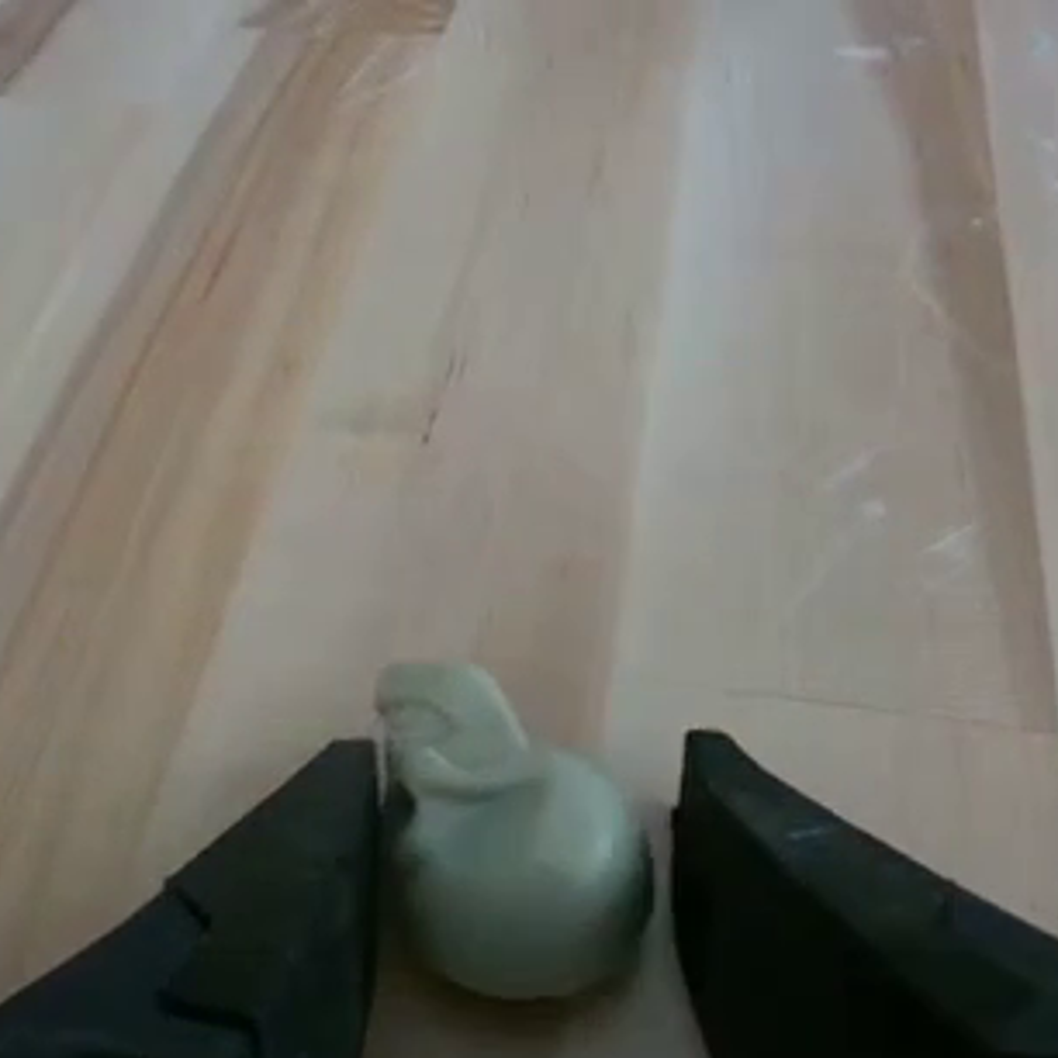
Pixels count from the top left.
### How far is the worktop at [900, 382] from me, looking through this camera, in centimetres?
About 14.3 centimetres.

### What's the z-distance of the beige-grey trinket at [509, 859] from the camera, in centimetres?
About 9.6 centimetres.

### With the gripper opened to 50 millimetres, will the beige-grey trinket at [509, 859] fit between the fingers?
Yes.

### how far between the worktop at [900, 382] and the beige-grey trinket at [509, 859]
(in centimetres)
About 8.7 centimetres.

